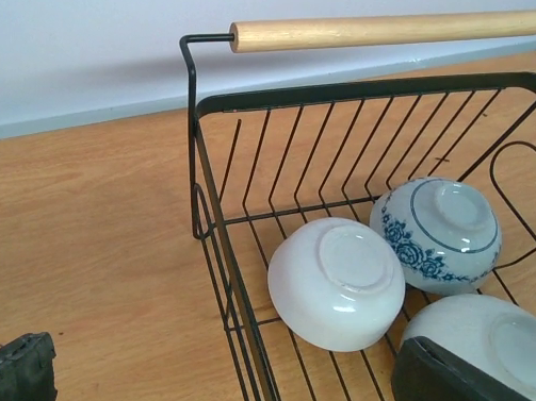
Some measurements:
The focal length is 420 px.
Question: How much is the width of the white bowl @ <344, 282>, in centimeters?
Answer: 10.4 cm

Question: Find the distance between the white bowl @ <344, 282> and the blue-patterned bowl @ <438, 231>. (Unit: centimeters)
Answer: 10.1 cm

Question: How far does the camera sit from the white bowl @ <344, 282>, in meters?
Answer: 0.309 m

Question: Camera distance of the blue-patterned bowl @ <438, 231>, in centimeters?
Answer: 34.3 cm

